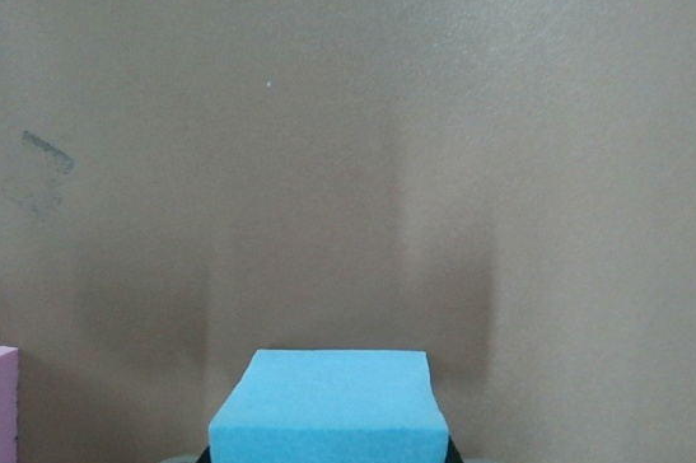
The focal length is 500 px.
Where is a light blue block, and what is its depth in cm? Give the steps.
Position in the image: (328, 439)
Edges: (211, 456), (444, 456)
Size in the image = 444 − 211 = 233 px
Physical size ≈ 5.2 cm
Distance from the camera = focal length × physical size / size in the image = 500 × 5.2 / 233 = 11.2 cm
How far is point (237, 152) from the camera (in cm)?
16.7
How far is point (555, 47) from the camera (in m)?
0.159
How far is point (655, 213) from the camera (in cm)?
16.4
